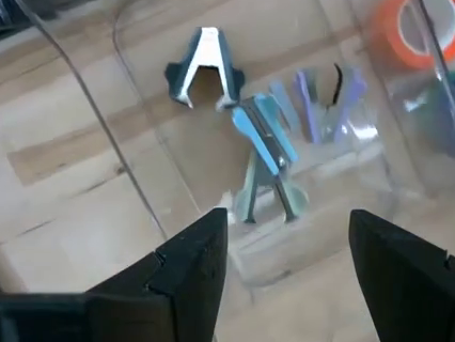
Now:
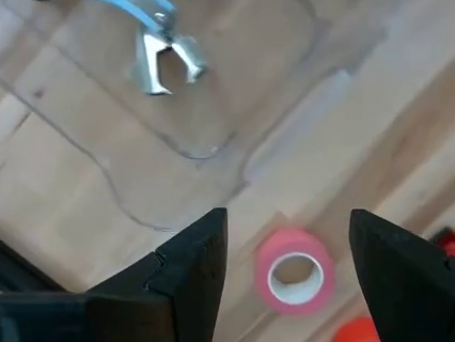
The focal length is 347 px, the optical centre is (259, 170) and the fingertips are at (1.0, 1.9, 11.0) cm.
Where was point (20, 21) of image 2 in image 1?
[139, 100]
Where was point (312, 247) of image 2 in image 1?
out of view
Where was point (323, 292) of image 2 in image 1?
out of view
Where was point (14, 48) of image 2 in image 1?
[121, 120]
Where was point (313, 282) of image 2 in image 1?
out of view
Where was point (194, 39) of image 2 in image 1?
[301, 190]
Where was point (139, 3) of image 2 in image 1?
[267, 143]
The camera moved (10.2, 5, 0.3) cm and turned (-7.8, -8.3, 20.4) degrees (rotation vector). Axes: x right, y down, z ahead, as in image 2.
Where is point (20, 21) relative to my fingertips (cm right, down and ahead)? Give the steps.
In image 1: (139, 100)
Lens distortion: small
Corrected for the turn = (139, 100) rotated by (7.8, 8.3, -20.4) degrees = (165, 92)
Parallax in x = 165 − 20 = 145 px
Pixels from centre = 165 − 259 = -94 px
Depth = (focal length × move right − pixels from centre × move ahead) / parallax = (347 × 10.2 − (-94) × 0.3) / 145 = (3539.4 − (-28.2)) / 145 = 3567.6 / 145 = 24.6 cm
Right of the camera ≈ -17.1 cm
Down from the camera ≈ -10.7 cm
Offset = (right, down, depth) − fingertips = (-17.1, -10.7, 24.6) − (1.0, 1.9, 11.0) = (-18.1, -12.6, 13.6) cm
If I closed now, would that point be between the fingertips? no
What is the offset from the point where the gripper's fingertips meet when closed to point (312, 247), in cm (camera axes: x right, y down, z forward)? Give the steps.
In image 1: out of view, so can't triangulate
Estimated depth ≈ 25.8 cm
Right of the camera = (x − centre x) × depth / focal length = (312 − 259) × 25.8 / 347 = 3.9 cm
Down from the camera = (y − centre y) × depth / focal length = (247 − 170) × 25.8 / 347 = 5.7 cm
Offset = (right, down, depth) − fingertips = (3.9, 5.7, 25.8) − (1.0, 1.9, 11.0) = (2.9, 3.8, 14.8) cm
If I closed now, would that point be between the fingertips? no
